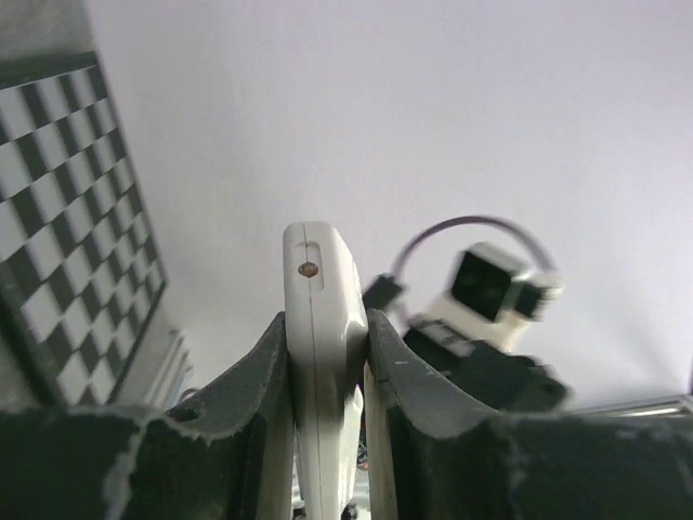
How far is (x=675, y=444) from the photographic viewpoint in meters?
0.03

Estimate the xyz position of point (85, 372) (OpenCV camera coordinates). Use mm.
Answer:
(-239, 102, 419)

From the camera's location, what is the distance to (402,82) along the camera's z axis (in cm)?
67.4

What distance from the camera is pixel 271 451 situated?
0.08 meters

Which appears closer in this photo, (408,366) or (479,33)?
(408,366)

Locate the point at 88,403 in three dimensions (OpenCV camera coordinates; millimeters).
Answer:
(-234, 130, 416)

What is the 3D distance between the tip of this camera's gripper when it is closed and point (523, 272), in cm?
20.1

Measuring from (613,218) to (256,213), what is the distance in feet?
1.91

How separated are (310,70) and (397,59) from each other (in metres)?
0.12

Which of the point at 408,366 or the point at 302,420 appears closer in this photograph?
the point at 408,366

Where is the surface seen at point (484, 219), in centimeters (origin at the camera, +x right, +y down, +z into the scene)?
(22.1, -6.5, 75.8)

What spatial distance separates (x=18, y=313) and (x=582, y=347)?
2.818 feet

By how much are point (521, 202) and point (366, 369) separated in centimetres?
69.7

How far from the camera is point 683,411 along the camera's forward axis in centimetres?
89.3

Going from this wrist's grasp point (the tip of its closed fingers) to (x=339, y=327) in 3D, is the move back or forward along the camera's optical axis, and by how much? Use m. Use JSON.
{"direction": "back", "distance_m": 0.039}

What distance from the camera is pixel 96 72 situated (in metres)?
0.53

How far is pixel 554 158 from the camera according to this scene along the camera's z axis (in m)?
0.73

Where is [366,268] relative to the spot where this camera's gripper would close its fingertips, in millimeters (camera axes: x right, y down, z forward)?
(37, -6, 615)

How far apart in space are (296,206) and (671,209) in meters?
0.62

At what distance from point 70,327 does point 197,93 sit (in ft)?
1.26

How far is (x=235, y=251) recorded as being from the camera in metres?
0.73

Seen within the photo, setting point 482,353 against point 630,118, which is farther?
point 630,118

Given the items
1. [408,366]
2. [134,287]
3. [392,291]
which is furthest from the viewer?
[134,287]

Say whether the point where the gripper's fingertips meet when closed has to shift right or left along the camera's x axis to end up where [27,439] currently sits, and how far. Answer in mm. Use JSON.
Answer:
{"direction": "left", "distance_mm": 18}

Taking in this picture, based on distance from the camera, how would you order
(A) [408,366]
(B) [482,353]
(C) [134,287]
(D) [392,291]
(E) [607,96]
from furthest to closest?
(E) [607,96]
(C) [134,287]
(D) [392,291]
(B) [482,353]
(A) [408,366]

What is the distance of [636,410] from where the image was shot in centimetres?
90.5

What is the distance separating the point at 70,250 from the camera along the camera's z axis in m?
0.42
